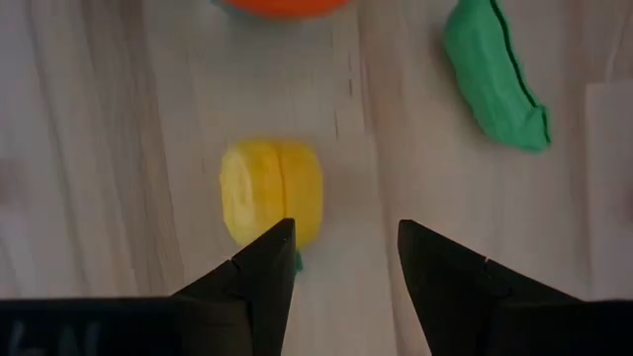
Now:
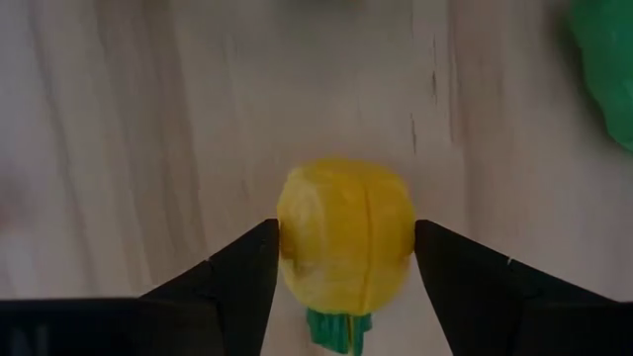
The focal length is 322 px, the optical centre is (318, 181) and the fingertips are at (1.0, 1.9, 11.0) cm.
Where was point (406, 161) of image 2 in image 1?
[333, 147]
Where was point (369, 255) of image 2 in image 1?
[285, 207]
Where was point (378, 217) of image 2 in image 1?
[290, 178]
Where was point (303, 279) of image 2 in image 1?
[240, 230]
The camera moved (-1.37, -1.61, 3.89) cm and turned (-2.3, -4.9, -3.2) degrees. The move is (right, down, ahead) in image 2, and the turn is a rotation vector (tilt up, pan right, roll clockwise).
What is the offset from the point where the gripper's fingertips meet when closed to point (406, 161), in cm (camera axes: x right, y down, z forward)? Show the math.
Same point in image 1: (333, 147)
Lens distortion: small
With the camera's turn undone = (333, 147) rotated by (2.3, 4.9, 3.2) degrees = (363, 135)
Shift in x = 363 - 406 = -43 px
Pixels from centre = 363 - 318 = 45 px
Depth = (focal length * move right - pixels from centre * move ahead) / shift = (322 * (-1.37) - 45 * 3.89) / (-43) = (-441.14 - 175.05) / (-43) = -616.19 / (-43) = 14.3 cm
Right of the camera = (x - centre x) * depth / focal length = (406 - 318) * 14.3 / 322 = 3.9 cm
Down from the camera = (y - centre y) * depth / focal length = (161 - 181) * 14.3 / 322 = -0.9 cm
Offset = (right, down, depth) - fingertips = (3.9, -0.9, 14.3) - (1.0, 1.9, 11.0) = (2.9, -2.8, 3.3) cm
Would closing now pinch that exact spot? no
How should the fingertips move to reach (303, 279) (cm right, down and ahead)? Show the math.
Same point in image 1: (240, 230)
Lens distortion: small
With the camera's turn undone = (240, 230) rotated by (2.3, 4.9, 3.2) degrees = (267, 213)
Shift in y = 213 - 279 = -66 px
Pixels from centre = 213 - 181 = 32 px
Depth = (focal length * move down - pixels from centre * move ahead) / shift = (322 * (-1.61) - 32 * 3.89) / (-66) = (-518.42 - 124.48) / (-66) = -642.9 / (-66) = 9.7 cm
Right of the camera = (x - centre x) * depth / focal length = (303 - 318) * 9.7 / 322 = -0.5 cm
Down from the camera = (y - centre y) * depth / focal length = (279 - 181) * 9.7 / 322 = 3.0 cm
Offset = (right, down, depth) - fingertips = (-0.5, 3.0, 9.7) - (1.0, 1.9, 11.0) = (-1.5, 1.1, -1.3) cm
Would closing now pinch that exact spot? yes
